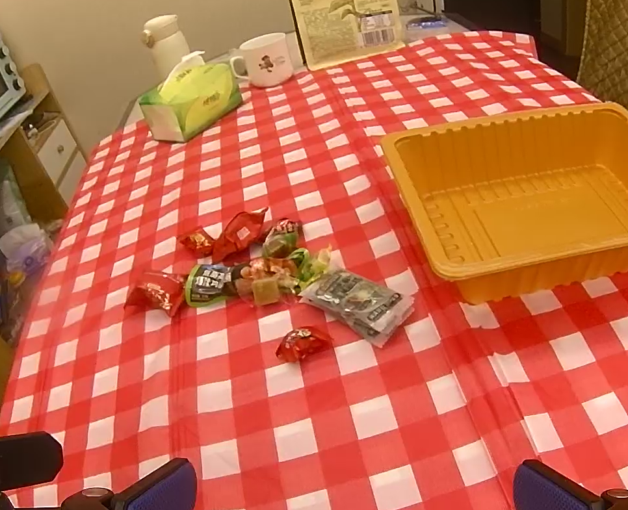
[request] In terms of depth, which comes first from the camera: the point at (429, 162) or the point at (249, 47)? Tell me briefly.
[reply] the point at (429, 162)
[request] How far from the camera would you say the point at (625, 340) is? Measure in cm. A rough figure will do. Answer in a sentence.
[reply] The camera is 31 cm from the point at (625, 340).
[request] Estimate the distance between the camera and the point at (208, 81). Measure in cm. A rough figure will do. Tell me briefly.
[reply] About 75 cm from the camera.
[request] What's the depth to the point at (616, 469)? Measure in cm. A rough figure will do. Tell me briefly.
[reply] About 24 cm.
